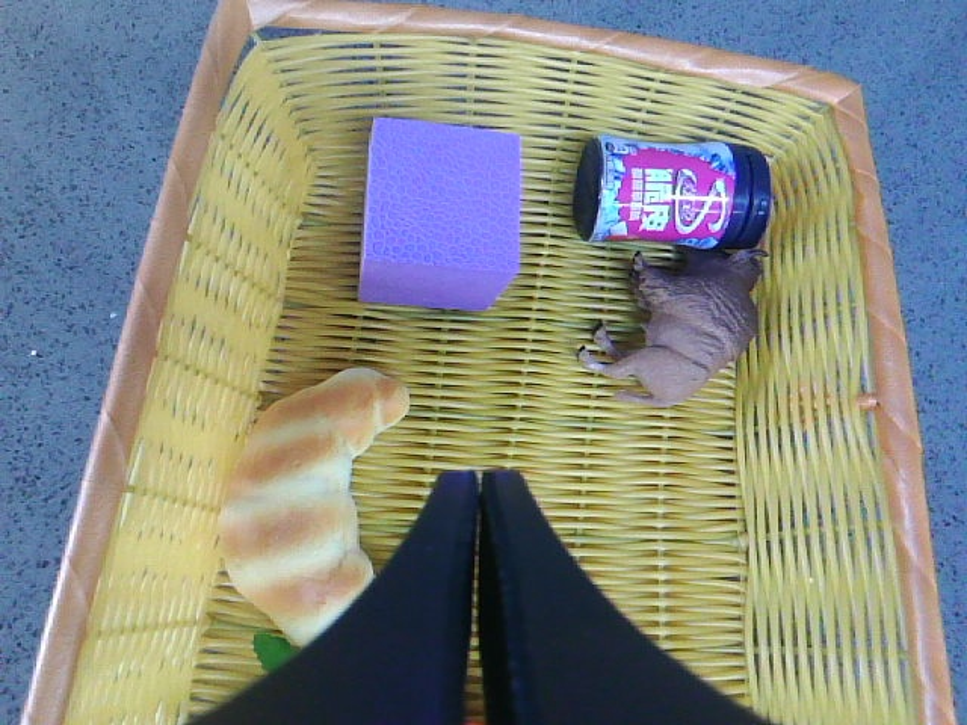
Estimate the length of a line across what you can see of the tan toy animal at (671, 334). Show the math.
True size ≈ 7.9 cm
Edge pixels: (633, 401), (719, 252)
Size in pixels = √((719 − 633)² + (401 − 252)²) = 172 px
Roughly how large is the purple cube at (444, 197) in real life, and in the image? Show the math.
True size ≈ 7.6 cm
Edge pixels: (436, 306), (450, 125)
Size in pixels = √((450 − 436)² + (306 − 125)²) = 182 px
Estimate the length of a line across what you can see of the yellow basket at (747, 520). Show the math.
True size ≈ 29.3 cm
Edge pixels: (117, 362), (907, 362)
Size in pixels = 907 − 117 = 790 px
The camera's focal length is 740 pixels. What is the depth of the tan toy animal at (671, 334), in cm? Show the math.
Depth = focal length × true size / size in pixels = 740 × 7.9 / 172 = 34.0 cm
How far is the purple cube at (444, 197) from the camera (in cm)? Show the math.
Depth = focal length × true size / size in pixels = 740 × 7.6 / 182 = 30.9 cm
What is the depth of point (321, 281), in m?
0.33
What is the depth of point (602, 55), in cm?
32.7
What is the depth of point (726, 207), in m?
0.33
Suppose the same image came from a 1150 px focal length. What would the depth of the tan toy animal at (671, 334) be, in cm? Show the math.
Depth = focal length × true size / size in pixels = 1150 × 7.9 / 172 = 52.8 cm
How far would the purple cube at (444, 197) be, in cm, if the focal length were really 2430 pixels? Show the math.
Depth = focal length × true size / size in pixels = 2430 × 7.6 / 182 = 101.5 cm
